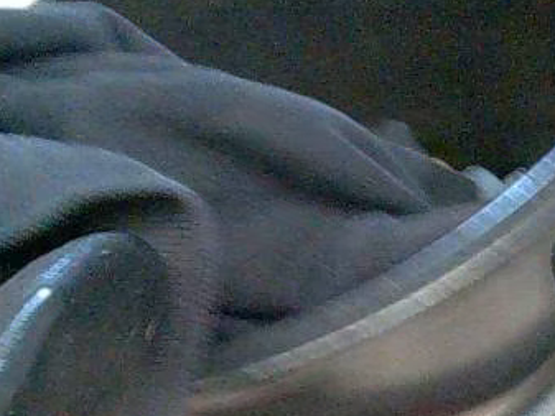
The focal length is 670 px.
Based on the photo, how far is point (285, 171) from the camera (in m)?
0.19

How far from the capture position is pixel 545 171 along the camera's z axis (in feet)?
0.48

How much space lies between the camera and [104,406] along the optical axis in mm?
81

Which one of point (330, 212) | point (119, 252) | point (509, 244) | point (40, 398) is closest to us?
point (40, 398)

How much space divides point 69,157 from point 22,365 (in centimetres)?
5.2

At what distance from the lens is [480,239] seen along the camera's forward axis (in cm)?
14.0

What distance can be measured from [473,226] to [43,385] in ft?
0.33

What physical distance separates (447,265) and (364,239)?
0.04 m

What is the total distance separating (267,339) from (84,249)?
0.07m

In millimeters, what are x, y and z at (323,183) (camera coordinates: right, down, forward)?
(13, -7, 192)

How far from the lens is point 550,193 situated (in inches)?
5.61

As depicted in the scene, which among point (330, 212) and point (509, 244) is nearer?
point (509, 244)

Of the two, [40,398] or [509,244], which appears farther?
[509,244]

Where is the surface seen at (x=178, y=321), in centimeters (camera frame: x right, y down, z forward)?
(-1.6, 1.9, 10.9)

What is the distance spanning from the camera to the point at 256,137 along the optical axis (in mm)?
186

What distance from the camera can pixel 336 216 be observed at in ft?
0.63

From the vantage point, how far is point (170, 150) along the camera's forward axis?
0.18 meters

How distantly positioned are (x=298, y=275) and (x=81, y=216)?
82 mm

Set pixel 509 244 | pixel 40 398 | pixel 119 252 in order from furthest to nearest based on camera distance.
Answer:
pixel 509 244
pixel 119 252
pixel 40 398

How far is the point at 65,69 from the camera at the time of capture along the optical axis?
18.6 cm

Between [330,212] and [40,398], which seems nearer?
[40,398]

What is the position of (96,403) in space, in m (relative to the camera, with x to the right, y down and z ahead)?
(-0.021, 0.023, 0.079)
